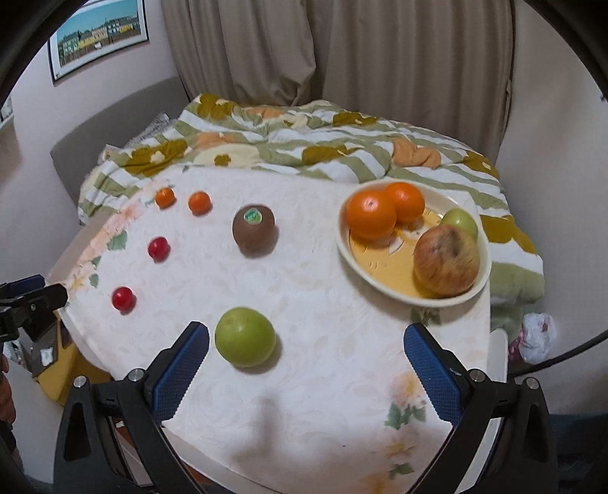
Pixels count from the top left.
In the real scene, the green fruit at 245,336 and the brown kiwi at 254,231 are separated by 12.7 cm, point to point.
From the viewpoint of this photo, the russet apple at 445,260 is 18.1 cm away.
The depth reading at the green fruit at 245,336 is 17.1 cm.
